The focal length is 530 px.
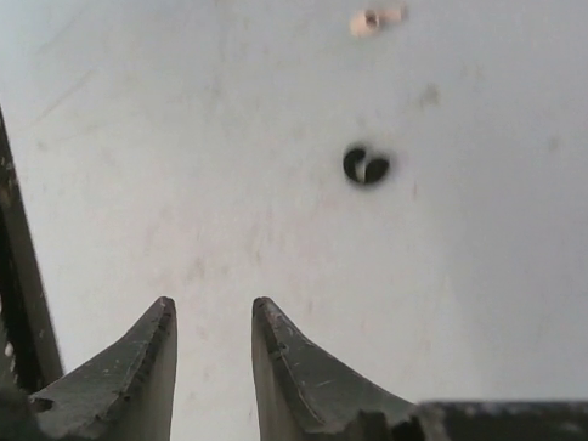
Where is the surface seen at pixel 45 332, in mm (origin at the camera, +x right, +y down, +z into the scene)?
(-168, 76, 331)

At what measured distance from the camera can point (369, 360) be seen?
311 mm

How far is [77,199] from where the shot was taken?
0.33m

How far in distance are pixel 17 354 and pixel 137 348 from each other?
282mm

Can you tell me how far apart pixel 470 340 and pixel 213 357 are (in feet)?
0.49

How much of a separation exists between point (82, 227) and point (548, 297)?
280mm

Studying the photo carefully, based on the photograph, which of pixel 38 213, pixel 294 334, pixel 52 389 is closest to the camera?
pixel 52 389

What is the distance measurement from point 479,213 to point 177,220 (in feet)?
0.58

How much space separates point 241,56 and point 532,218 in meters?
0.19

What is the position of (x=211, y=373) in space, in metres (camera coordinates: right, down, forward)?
(-0.051, 0.095, 0.316)

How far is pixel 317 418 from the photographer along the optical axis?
67mm

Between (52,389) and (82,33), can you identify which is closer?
(52,389)

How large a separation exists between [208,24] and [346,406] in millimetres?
304

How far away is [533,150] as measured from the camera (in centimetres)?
31.4

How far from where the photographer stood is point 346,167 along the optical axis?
0.32m

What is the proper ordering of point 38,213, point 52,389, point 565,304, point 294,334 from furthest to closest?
point 38,213
point 565,304
point 294,334
point 52,389

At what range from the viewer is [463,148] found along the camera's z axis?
1.039 ft

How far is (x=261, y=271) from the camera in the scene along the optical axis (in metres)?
0.32

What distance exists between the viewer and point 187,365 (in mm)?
317

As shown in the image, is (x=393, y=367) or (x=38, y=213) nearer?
(x=393, y=367)

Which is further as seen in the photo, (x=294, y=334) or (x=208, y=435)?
(x=208, y=435)

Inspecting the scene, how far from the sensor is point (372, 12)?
1.065 ft

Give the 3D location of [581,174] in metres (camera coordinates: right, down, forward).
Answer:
(0.154, -0.024, 0.312)
